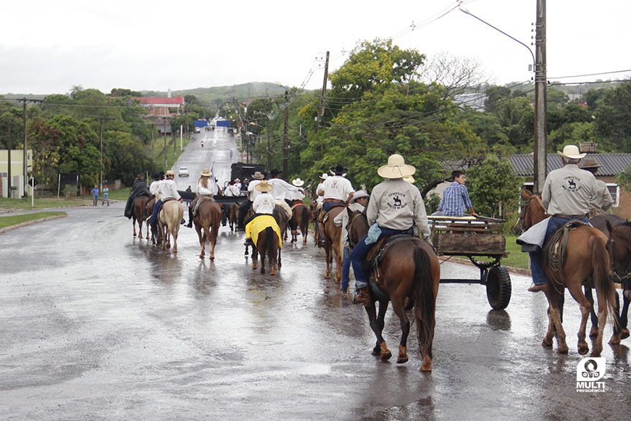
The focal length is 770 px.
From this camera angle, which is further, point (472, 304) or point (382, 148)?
point (382, 148)

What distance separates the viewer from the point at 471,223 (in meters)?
12.2

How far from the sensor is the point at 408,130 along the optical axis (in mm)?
38855

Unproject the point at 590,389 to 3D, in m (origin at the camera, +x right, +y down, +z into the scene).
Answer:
(2.72, 1.77, 7.65)

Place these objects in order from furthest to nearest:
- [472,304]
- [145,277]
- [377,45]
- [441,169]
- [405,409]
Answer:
[377,45], [441,169], [145,277], [472,304], [405,409]

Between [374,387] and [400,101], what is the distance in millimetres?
39529

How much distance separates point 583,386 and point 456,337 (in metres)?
2.74

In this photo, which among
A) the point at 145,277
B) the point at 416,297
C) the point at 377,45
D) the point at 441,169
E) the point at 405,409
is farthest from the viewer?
the point at 377,45

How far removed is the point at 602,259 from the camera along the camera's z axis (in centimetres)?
894

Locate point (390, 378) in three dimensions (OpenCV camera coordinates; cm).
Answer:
(78, 176, 810)

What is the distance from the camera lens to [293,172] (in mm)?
73802

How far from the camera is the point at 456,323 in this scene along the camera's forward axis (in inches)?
450

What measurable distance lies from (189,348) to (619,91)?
63.6 meters

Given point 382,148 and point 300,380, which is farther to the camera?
point 382,148

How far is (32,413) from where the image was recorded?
6620mm

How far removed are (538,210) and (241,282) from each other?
599 centimetres

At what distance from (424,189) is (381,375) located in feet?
107

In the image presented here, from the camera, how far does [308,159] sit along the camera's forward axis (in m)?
54.7

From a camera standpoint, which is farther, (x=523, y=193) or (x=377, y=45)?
(x=377, y=45)

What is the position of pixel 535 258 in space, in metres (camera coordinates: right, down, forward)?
(2.84, 0.62, 9.99)

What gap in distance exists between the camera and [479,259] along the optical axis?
1944 centimetres

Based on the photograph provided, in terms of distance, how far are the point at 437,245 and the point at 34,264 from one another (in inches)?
447

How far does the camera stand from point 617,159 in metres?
48.8
